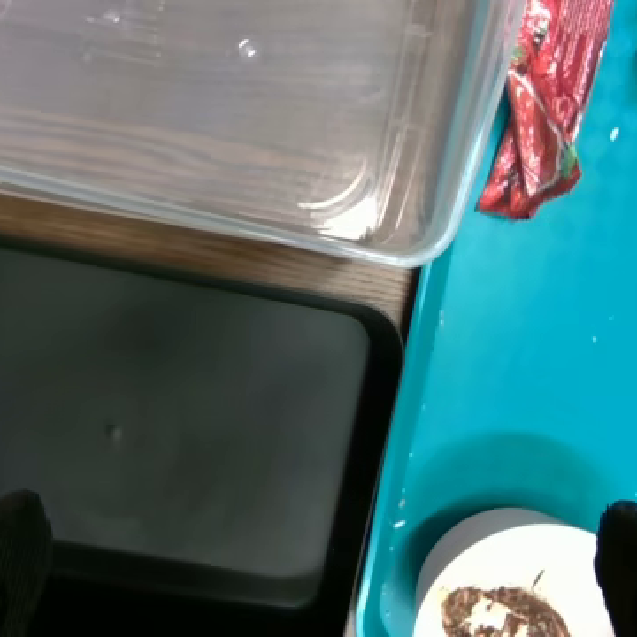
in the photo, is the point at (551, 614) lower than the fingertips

Yes.

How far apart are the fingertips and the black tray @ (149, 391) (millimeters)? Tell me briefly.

Approximately 228 mm.

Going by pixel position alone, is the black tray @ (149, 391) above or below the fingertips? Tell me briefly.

The black tray @ (149, 391) appears above the fingertips in the image.

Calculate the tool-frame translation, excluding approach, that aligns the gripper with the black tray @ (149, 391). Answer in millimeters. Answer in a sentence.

Move the gripper 93 mm left and 96 mm down.

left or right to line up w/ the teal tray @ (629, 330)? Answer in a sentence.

That's right.

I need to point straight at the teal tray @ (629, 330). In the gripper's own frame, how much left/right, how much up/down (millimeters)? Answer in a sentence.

To line the gripper up with the teal tray @ (629, 330) in its own frame, it should move 166 mm right and 70 mm down.

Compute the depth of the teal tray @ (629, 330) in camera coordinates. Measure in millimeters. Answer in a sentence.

That's 312 mm.

